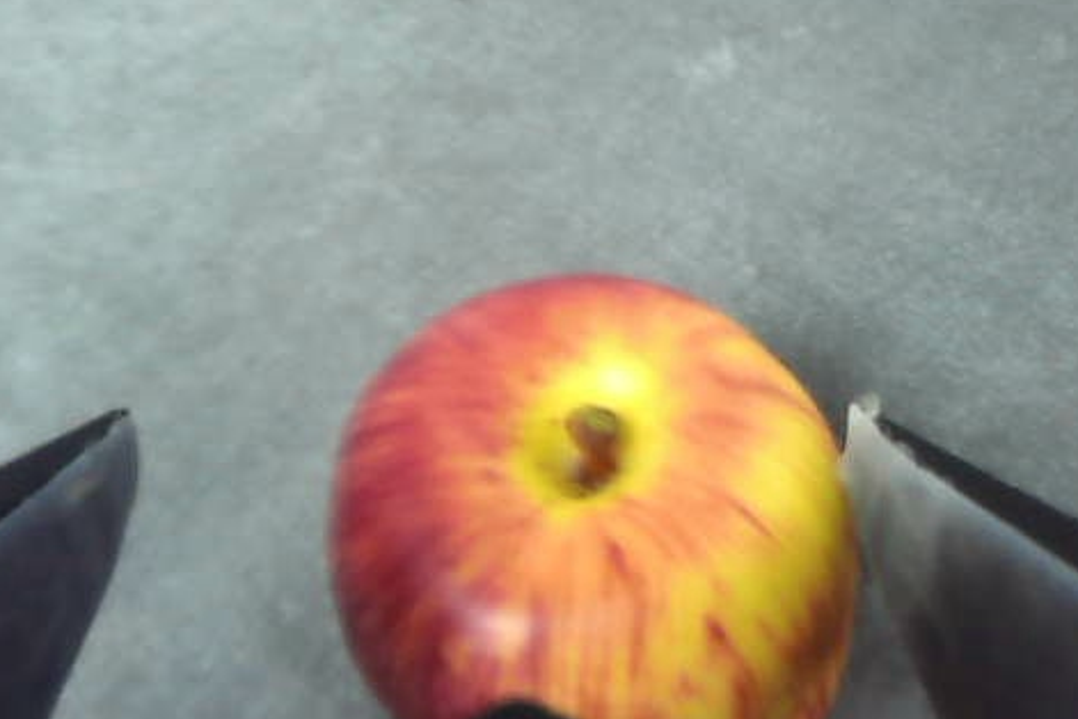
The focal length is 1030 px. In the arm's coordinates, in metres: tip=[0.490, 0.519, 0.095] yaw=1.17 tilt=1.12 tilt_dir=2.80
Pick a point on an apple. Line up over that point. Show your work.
Apple: pixel (589, 530)
Where the gripper would land: (504, 438)
Gap right in the picture ≈ 0.010 m
Gap up in the picture ≈ -0.016 m
Picture right, in the arm's axes = (cos(yaw), sin(yaw)) = (cos(1.17), sin(1.17)) = (0.390, 0.921)
Picture up, in the arm's axes = (-sin(yaw), cos(yaw)) = (-0.921, 0.390)
Move = gap right × picture right + gap up × picture up = 0.010 × (0.390, 0.921) + (-0.016) × (-0.921, 0.390) = (0.019, 0.003) m
Target = tip + move = (0.490, 0.519) + (0.019, 0.003) = (0.509, 0.522) m
Length of the move = √(0.019² + 0.003²) = 0.019 m
Already lined up (within 0.02 m)? 0.019 < 0.02, so yes
